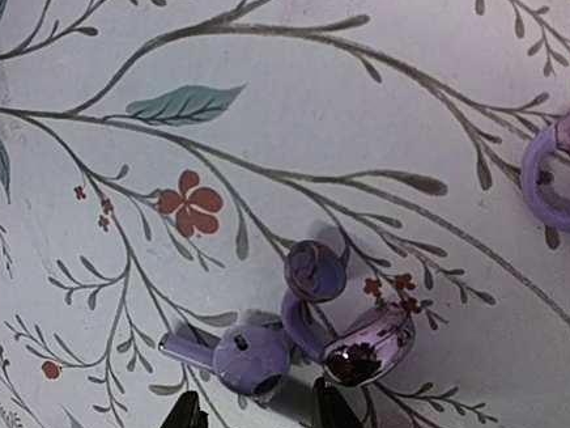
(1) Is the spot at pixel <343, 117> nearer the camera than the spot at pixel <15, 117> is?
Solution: yes
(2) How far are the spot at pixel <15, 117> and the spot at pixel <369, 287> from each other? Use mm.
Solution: 105 mm
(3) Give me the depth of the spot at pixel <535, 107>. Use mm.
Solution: 68 mm
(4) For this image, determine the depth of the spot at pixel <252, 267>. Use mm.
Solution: 95 mm
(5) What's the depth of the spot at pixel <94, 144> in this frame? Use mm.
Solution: 101 mm
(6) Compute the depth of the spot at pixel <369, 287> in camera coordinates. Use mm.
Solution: 87 mm
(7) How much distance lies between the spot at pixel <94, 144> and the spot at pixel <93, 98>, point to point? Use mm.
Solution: 11 mm
